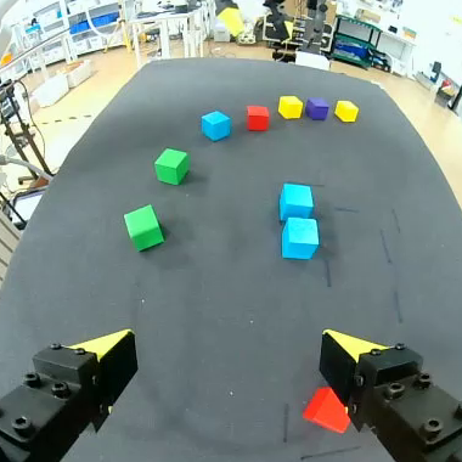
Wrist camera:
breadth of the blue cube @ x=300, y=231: 1.3 in
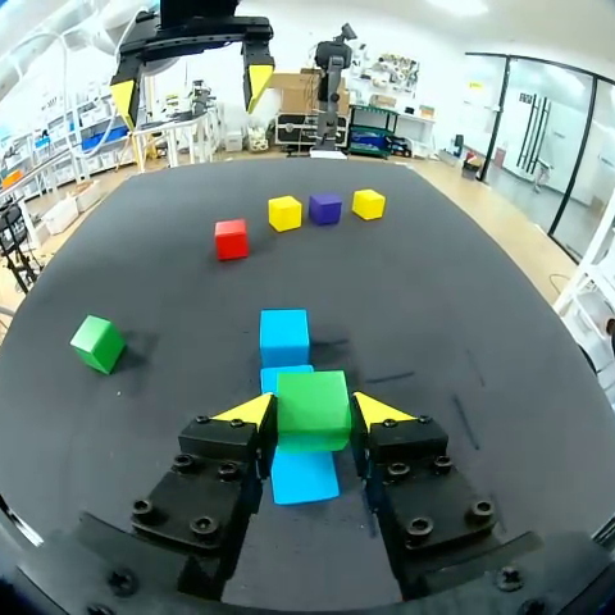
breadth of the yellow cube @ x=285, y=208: 1.5 in
